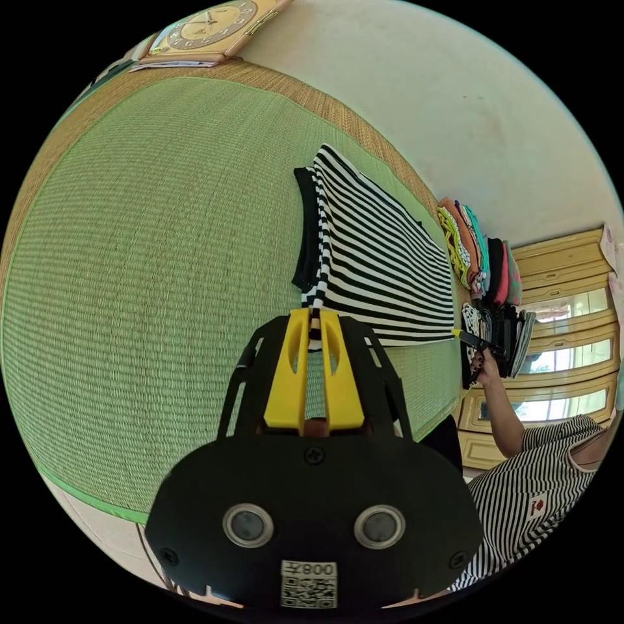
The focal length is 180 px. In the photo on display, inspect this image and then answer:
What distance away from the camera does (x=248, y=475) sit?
4.0 centimetres

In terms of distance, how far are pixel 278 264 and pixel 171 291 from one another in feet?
0.35

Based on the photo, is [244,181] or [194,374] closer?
[194,374]

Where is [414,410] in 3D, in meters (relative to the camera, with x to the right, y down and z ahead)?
(0.199, 0.187, 0.312)

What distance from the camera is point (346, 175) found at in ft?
0.86

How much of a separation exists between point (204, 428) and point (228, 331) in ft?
0.29

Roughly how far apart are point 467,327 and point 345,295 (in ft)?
2.21

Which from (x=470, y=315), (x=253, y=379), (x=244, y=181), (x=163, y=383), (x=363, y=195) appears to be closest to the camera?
(x=253, y=379)

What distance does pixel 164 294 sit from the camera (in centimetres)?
12.0

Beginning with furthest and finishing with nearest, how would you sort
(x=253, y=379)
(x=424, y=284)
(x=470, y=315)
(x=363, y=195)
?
(x=470, y=315), (x=424, y=284), (x=363, y=195), (x=253, y=379)

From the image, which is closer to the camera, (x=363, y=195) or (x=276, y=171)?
(x=276, y=171)

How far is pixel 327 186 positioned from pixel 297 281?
16.3cm

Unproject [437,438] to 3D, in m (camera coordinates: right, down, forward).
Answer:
(0.316, 0.313, 0.353)

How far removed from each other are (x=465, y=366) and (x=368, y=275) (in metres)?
0.65

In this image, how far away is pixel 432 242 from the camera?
18.83 inches

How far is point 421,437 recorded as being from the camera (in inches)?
12.83

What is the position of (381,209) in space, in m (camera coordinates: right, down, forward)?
(0.131, -0.216, 0.315)

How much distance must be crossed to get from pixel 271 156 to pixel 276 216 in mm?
106

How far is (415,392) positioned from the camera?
320 mm

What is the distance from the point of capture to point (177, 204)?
12.6 centimetres

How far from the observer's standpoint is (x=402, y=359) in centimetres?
29.8

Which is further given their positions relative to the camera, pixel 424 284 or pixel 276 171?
pixel 424 284

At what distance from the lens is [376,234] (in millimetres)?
289
